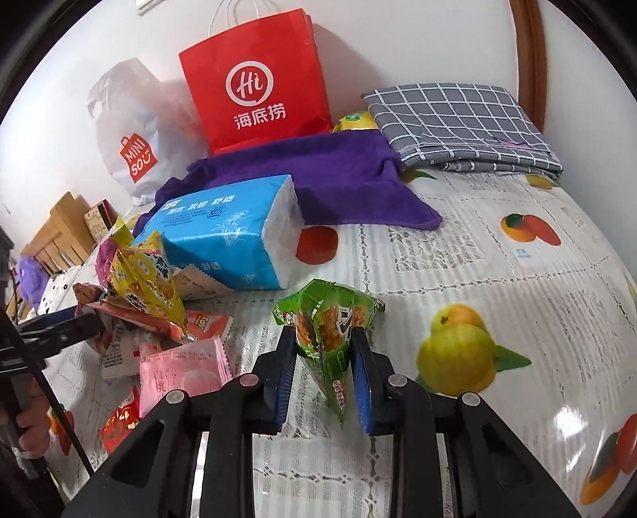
the folded checked cloth located at x=458, y=120 camera depth: 31.9 cm.
point-to-point distance the green snack packet located at x=331, y=319–the white plastic bag located at x=135, y=132: 50.1 cm.
estimated depth of the white plastic bag located at x=135, y=132: 30.4 cm.
the red paper bag located at x=255, y=88 distance from viewpoint: 30.8 cm.
the green snack packet located at x=331, y=319 distance from lens: 9.8 cm.
farther item, the purple towel located at x=327, y=175 vs the surface at x=479, y=266: The purple towel located at x=327, y=175.
viewer distance to the surface at x=368, y=376: 7.8 cm.
